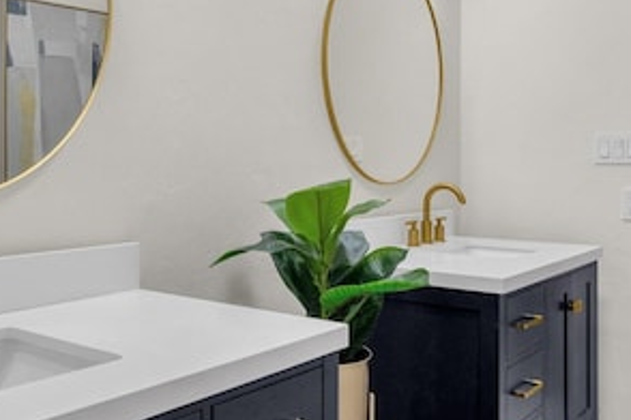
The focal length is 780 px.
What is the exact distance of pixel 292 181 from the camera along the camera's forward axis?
2235mm

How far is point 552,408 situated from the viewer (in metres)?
2.40

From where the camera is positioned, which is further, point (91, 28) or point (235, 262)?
point (235, 262)

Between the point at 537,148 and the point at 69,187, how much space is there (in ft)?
6.50

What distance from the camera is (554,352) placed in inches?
94.9

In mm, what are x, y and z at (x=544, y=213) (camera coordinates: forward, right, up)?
(3029, 840, -5)

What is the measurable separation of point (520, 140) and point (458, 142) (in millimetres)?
239

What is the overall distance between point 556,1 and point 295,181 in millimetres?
1375

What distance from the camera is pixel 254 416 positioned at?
1.17 metres

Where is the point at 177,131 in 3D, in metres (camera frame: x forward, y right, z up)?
(1.84, -0.34, 0.19)

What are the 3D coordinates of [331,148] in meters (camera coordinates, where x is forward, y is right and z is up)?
(2.40, 0.04, 0.19)

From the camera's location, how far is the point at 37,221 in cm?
151

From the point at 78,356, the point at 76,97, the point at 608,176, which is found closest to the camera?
the point at 78,356

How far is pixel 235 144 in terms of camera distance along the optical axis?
2.02 metres

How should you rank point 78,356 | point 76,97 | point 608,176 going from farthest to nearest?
point 608,176
point 76,97
point 78,356

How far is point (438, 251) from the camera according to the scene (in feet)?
8.82

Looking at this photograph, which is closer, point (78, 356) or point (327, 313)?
point (78, 356)

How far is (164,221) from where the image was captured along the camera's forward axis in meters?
1.82

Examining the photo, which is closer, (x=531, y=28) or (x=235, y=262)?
(x=235, y=262)

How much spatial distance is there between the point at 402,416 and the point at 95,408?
4.52 feet

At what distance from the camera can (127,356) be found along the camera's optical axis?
1105 mm

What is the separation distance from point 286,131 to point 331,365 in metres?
0.98

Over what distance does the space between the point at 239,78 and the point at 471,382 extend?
98cm
